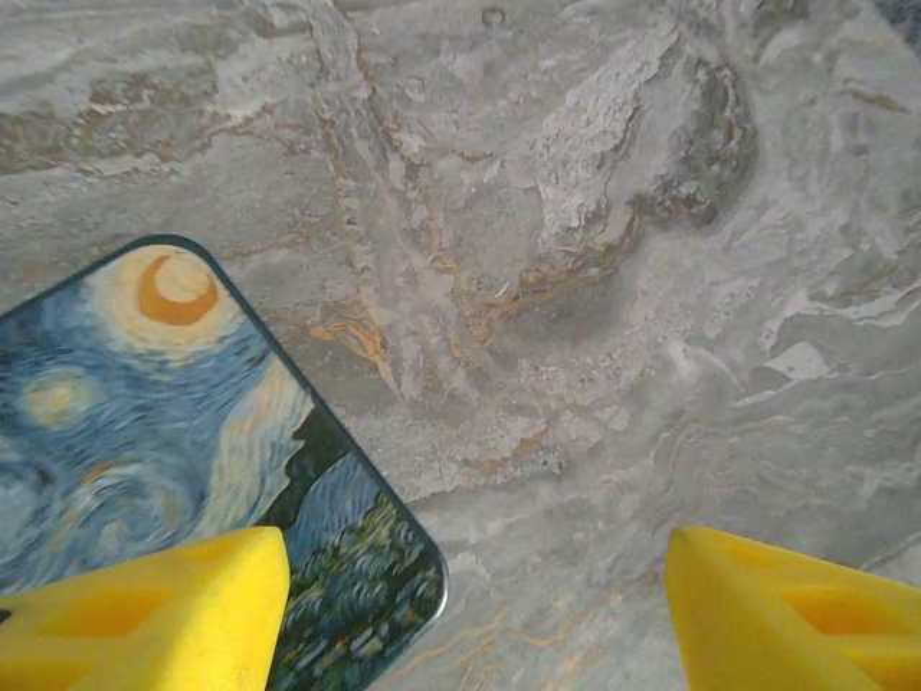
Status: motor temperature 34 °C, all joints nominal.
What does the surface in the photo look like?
It is a grey, stone-patterned surface with brown and orange veins.
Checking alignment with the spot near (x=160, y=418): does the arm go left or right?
left
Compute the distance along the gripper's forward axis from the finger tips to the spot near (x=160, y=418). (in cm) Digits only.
5.0
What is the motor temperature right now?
The motor temperature is 34 °C.
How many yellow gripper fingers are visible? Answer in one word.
Two
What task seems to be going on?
The gripper seems to be positioned near a flat object with a painted design, perhaps to pick it up.
